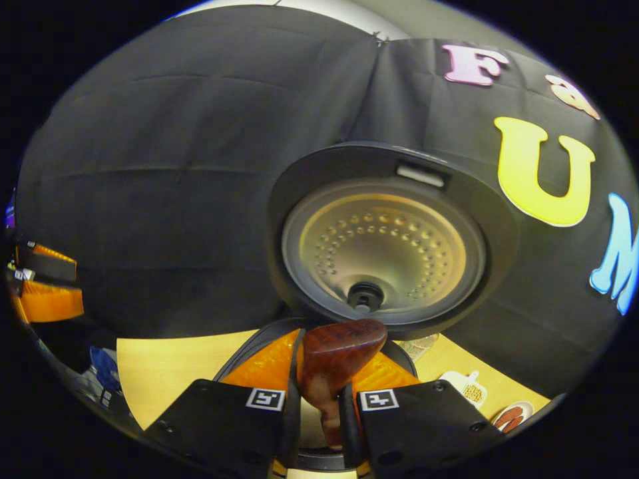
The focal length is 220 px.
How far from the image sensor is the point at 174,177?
2.090ft

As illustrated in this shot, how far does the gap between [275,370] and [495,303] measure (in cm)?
74.7

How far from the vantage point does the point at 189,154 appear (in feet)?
2.109

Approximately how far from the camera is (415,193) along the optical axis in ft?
0.471

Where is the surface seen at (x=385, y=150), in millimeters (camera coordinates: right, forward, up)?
(44, 131, 69)

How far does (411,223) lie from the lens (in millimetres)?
166

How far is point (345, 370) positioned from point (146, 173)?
2.880 ft

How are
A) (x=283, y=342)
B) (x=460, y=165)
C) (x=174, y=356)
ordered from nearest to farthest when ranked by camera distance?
(x=283, y=342)
(x=174, y=356)
(x=460, y=165)

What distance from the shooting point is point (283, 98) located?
773 mm

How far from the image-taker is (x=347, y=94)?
2.515 ft

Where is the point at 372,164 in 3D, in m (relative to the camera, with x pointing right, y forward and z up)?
(0.037, 0.141, 0.060)

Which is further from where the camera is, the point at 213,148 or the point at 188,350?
the point at 213,148

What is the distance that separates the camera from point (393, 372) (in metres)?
0.077

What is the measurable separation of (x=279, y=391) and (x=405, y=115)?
35.89 inches

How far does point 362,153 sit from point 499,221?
0.390 feet

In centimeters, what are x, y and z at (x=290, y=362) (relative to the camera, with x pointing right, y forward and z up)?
(-1.4, 8.9, -6.8)

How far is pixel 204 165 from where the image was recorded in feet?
2.277

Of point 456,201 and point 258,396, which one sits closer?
point 258,396

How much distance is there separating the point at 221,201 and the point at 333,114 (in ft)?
2.122

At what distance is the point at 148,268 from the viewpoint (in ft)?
2.121

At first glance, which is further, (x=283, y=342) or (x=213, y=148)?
(x=213, y=148)

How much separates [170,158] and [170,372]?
0.768m

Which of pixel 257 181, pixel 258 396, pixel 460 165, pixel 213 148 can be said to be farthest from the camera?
pixel 257 181
